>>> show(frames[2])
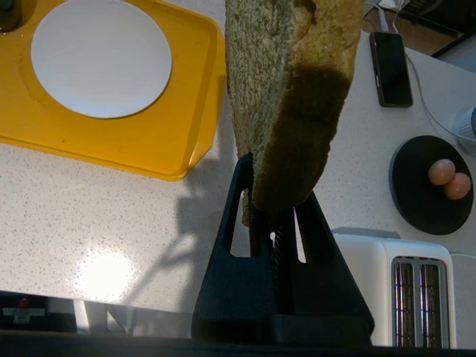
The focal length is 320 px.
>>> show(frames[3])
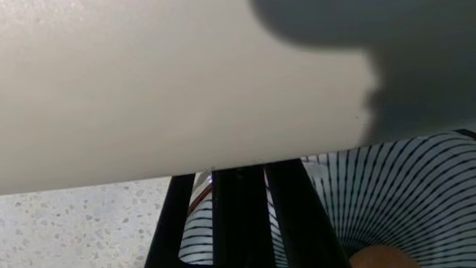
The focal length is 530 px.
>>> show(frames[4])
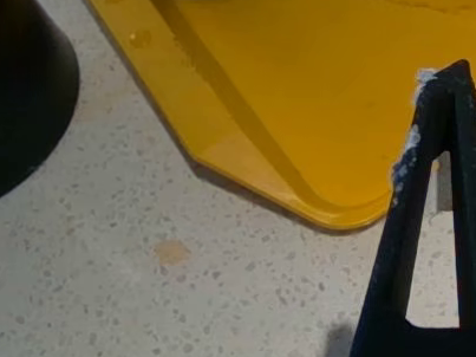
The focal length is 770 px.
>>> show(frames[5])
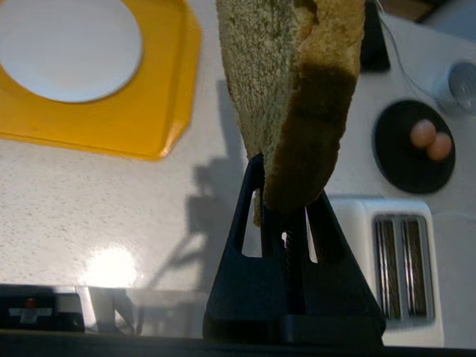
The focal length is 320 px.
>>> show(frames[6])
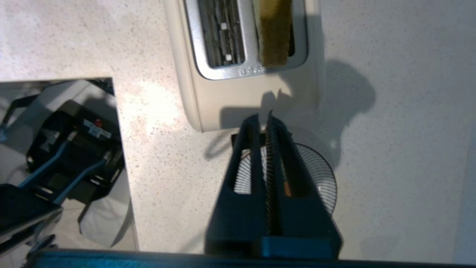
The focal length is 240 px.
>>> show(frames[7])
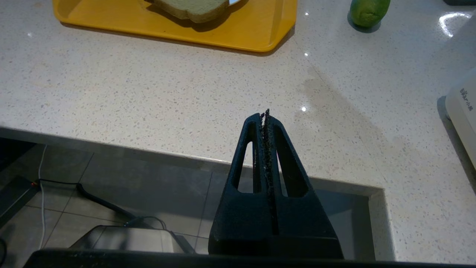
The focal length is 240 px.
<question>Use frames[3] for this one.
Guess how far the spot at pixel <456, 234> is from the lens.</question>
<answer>Depth: 26 cm.</answer>
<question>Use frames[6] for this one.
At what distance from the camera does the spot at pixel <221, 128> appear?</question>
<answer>The camera is 21 cm from the spot at pixel <221, 128>.</answer>
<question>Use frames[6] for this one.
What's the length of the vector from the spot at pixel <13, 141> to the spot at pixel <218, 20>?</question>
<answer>I'd say 106 cm.</answer>
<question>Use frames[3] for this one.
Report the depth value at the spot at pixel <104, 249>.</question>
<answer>Estimated at 26 cm.</answer>
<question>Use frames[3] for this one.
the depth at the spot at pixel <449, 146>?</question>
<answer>That's 23 cm.</answer>
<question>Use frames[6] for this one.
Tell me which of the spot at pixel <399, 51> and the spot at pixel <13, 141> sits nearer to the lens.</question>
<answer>It's the spot at pixel <399, 51>.</answer>
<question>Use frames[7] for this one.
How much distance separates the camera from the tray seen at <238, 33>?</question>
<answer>It's about 40 cm away.</answer>
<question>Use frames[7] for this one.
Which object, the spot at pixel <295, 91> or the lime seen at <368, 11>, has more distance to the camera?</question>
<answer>That would be the lime seen at <368, 11>.</answer>
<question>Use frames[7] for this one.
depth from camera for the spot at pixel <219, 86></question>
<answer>Its depth is about 35 cm.</answer>
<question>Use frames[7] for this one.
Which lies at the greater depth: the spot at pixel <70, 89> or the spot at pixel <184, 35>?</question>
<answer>Probably the spot at pixel <184, 35>.</answer>
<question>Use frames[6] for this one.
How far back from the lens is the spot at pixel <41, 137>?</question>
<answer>About 90 cm from the camera.</answer>
